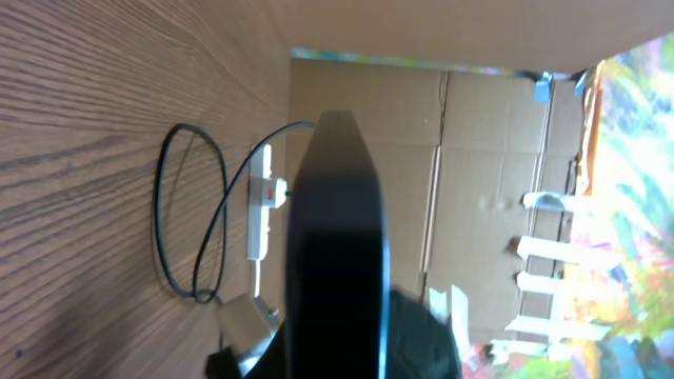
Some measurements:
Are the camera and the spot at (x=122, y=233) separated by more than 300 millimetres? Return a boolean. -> false
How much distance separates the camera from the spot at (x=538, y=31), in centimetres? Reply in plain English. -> Seen from the camera, the spot at (x=538, y=31) lies at a depth of 67.4 centimetres.
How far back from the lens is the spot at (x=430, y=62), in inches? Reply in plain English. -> The depth of the spot at (x=430, y=62) is 37.7 inches.
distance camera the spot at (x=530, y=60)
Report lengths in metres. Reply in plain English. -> Looking through the camera, the spot at (x=530, y=60) is about 0.863 metres away.
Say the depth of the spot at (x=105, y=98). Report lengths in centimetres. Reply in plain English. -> Looking through the camera, the spot at (x=105, y=98) is about 21.4 centimetres away.
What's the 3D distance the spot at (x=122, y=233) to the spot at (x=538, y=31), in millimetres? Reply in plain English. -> The segment joining the spot at (x=122, y=233) and the spot at (x=538, y=31) has a length of 783 millimetres.
